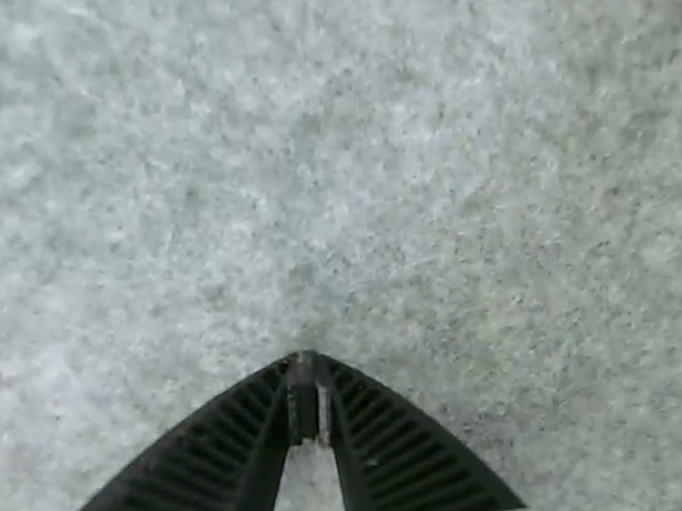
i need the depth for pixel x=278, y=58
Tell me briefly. The estimated depth of pixel x=278, y=58 from the camera is 11.1 centimeters.
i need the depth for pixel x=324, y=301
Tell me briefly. The estimated depth of pixel x=324, y=301 from the camera is 11.9 centimeters.
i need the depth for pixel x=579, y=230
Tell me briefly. The estimated depth of pixel x=579, y=230 from the camera is 12.3 centimeters.
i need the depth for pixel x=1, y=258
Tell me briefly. The estimated depth of pixel x=1, y=258 from the camera is 11.1 centimeters.
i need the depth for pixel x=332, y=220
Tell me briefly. The estimated depth of pixel x=332, y=220 from the camera is 11.7 centimeters.
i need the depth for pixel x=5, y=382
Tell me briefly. The estimated depth of pixel x=5, y=382 from the camera is 11.4 centimeters.
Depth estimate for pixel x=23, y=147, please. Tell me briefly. From the viewpoint of this photo, pixel x=23, y=147 is 10.9 centimeters away.
